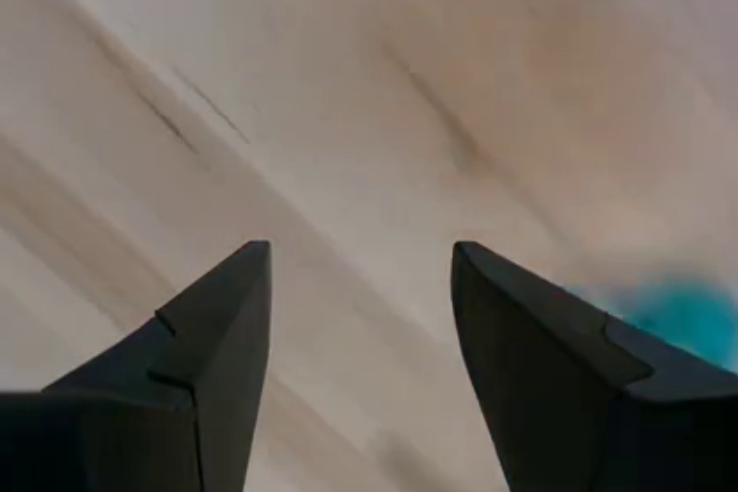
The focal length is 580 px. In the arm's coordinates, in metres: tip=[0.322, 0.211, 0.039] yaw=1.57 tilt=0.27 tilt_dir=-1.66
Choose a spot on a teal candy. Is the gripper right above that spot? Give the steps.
Teal candy: at (680, 317)
Where the gripper would land: (405, 200)
Error right in the image ≈ 0.069 m
Error up in the image ≈ -0.025 m
Image right, in the arm's axes = (cos(yaw), sin(yaw)) = (cos(1.57), sin(1.57)) = (0.001, 1.000)
Image up, in the arm's axes = (-sin(yaw), cos(yaw)) = (-1.000, 0.001)
Move = error right * image right + error up * image up = 0.069 * (0.001, 1.000) + (-0.025) * (-1.000, 0.001) = (0.025, 0.069) m
Target = tip + move = (0.322, 0.211) + (0.025, 0.069) = (0.347, 0.280) m
Distance to move = sqrt(0.025^2 + 0.069^2) = 0.073 m
Lined up (within 0.02 m)? 0.073 >= 0.02, so no
